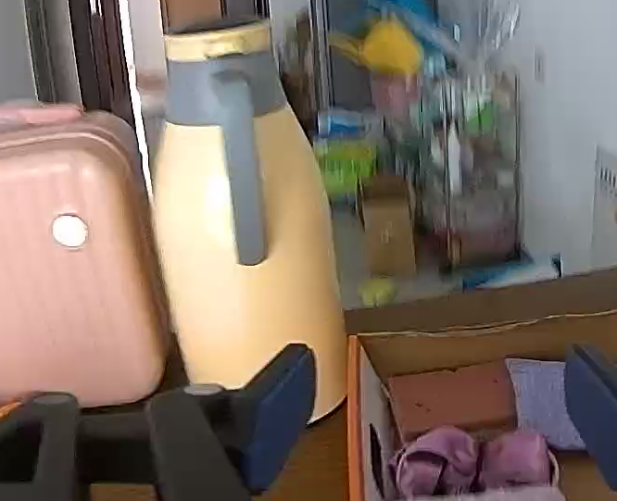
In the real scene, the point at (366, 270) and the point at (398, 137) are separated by 0.621 m, point to point.
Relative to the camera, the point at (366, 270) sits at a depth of 2.436 m.
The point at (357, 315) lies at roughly 0.700 m from the camera.
